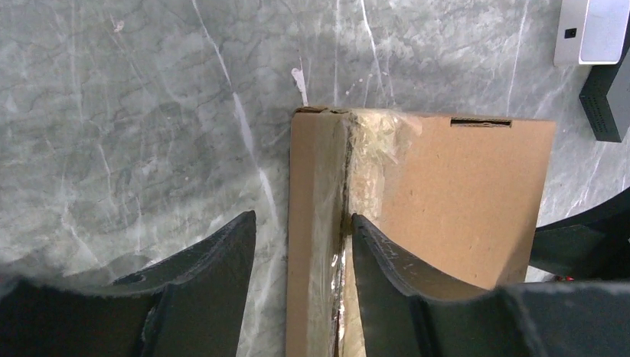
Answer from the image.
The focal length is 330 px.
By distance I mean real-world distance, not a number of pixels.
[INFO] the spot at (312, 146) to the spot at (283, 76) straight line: 5 cm
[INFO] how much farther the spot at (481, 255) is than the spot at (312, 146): 5 cm
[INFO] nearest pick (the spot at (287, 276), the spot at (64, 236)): the spot at (64, 236)
